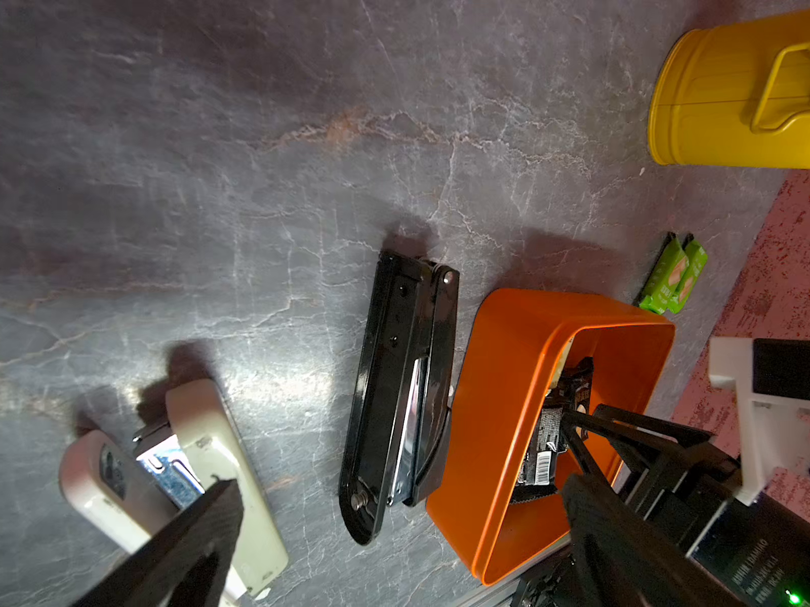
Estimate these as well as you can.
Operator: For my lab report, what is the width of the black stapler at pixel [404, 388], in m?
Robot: approx. 0.056 m
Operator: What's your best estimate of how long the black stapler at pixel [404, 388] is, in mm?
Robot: approx. 130 mm
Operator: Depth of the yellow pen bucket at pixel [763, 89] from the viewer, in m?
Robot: approx. 0.211 m
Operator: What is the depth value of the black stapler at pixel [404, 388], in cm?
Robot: approx. 17.5 cm
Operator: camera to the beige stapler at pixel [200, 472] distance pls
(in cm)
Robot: approx. 12.5 cm
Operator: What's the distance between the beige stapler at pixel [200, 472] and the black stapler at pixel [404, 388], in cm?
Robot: approx. 9.1 cm
